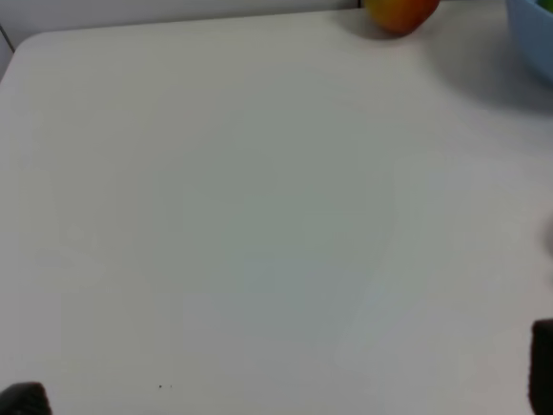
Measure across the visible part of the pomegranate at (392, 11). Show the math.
Physical size ≈ 6.3 cm
Edges: (367, 11), (433, 11)
Apparent size = 433 − 367 = 66 px
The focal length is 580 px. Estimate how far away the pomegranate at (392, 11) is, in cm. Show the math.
Depth = focal length × physical size / apparent size = 580 × 6.3 / 66 = 55.4 cm
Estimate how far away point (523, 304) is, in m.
0.38
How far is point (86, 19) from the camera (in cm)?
63.0
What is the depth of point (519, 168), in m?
0.46
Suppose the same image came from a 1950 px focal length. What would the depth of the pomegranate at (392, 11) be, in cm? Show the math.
Depth = focal length × physical size / apparent size = 1950 × 6.3 / 66 = 186.1 cm
